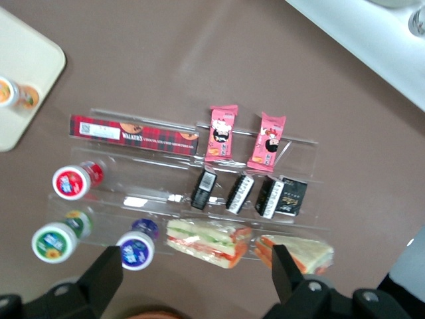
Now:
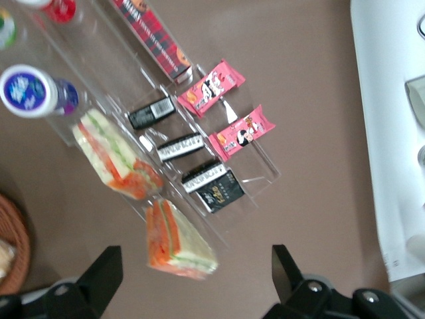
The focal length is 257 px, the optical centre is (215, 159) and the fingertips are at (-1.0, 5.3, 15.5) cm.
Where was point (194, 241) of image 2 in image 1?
[306, 249]
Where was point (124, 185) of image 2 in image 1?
[236, 257]
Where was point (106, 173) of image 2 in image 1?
[221, 260]
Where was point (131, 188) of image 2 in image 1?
[240, 253]
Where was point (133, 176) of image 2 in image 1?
[237, 247]
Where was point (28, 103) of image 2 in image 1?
[141, 257]
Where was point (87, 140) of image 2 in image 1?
[186, 246]
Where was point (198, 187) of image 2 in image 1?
[274, 208]
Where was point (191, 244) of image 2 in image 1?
[307, 255]
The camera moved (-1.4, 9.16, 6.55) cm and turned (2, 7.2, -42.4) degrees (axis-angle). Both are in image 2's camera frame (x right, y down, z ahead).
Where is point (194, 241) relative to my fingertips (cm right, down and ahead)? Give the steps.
Match in image 1: (306, 249)
Lens distortion: small
With the camera's turn undone = (306, 249) rotated by (-2, -7.2, 42.4) degrees = (189, 283)
Disparity in y = 283 - 241 = 42 px
Pixels from centre = 283 - 159 = 124 px
Depth = (focal length * move down - pixels from centre * move ahead) / disparity = (257 * 9.16 - 124 * 6.55) / 42 = (2354.12 - 812.2) / 42 = 1541.92 / 42 = 36.7 cm
Right of the camera = (x - centre x) * depth / focal length = (194 - 215) * 36.7 / 257 = -3.0 cm
Down from the camera = (y - centre y) * depth / focal length = (241 - 159) * 36.7 / 257 = 11.7 cm
Offset = (right, down, depth) - fingertips = (-3.0, 11.7, 36.7) - (-1.0, 5.3, 15.5) = (-2.0, 6.4, 21.2) cm
Between the fingers? no
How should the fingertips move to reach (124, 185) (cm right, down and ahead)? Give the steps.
Match in image 1: (236, 257)
Lens distortion: small
With the camera's turn undone = (236, 257) rotated by (-2, -7.2, 42.4) degrees = (130, 245)
Disparity in y = 245 - 185 = 60 px
Pixels from centre = 245 - 159 = 86 px
Depth = (focal length * move down - pixels from centre * move ahead) / disparity = (257 * 9.16 - 86 * 6.55) / 60 = (2354.12 - 563.3) / 60 = 1790.82 / 60 = 29.8 cm
Right of the camera = (x - centre x) * depth / focal length = (124 - 215) * 29.8 / 257 = -10.6 cm
Down from the camera = (y - centre y) * depth / focal length = (185 - 159) * 29.8 / 257 = 3.0 cm
Offset = (right, down, depth) - fingertips = (-10.6, 3.0, 29.8) - (-1.0, 5.3, 15.5) = (-9.6, -2.3, 14.3) cm
Between the fingers? no
